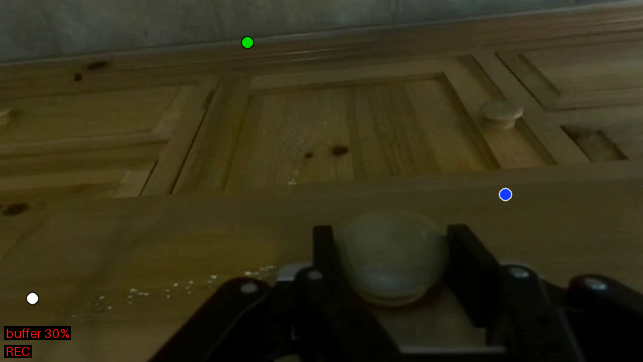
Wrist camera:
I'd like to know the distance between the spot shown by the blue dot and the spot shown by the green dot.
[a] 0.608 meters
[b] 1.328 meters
a
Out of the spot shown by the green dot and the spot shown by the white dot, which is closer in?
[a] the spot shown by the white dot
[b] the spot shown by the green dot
a
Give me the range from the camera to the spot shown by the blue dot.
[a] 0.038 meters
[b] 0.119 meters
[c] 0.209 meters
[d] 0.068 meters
c
